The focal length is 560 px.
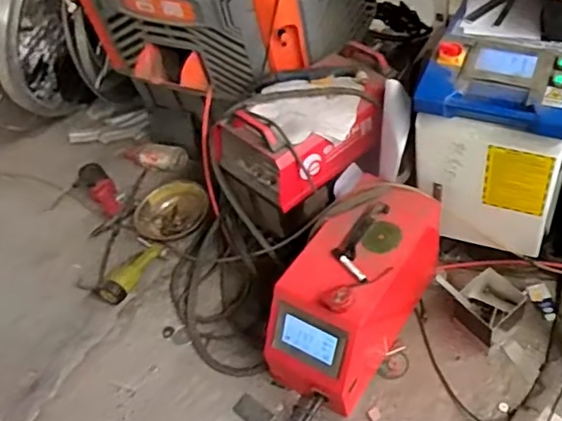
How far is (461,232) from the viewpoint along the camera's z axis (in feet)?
5.520

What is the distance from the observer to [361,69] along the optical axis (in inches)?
69.70

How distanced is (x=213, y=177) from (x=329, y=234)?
1.837ft

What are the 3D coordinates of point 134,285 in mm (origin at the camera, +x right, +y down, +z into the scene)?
(-453, 254, 2009)

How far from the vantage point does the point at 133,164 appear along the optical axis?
2.537 meters

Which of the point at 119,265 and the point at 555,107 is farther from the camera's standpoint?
the point at 119,265

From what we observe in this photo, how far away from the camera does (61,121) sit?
2.631 m

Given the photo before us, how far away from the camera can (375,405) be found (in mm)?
1549

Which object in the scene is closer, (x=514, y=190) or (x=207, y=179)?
(x=514, y=190)

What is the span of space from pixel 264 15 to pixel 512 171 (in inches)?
34.98

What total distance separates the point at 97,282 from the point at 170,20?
86.9cm

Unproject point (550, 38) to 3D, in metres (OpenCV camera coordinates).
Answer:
(0.729, -0.473, 1.403)

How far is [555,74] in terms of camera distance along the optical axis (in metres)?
1.342

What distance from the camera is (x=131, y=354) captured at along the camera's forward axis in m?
1.828

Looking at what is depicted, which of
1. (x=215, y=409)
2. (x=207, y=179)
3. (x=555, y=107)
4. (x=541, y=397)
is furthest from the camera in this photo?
(x=207, y=179)

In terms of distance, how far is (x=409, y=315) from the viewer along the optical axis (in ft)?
5.662

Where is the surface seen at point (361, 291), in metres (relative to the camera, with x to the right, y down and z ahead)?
(0.206, 0.203, 1.376)

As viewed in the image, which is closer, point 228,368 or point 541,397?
point 541,397

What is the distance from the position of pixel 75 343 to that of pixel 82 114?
110.9 centimetres

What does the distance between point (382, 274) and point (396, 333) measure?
373mm

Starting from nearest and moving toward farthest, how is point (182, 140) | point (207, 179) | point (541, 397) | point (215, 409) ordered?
point (541, 397), point (215, 409), point (207, 179), point (182, 140)

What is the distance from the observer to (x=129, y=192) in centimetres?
236.8

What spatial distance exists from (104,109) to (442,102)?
1632 millimetres
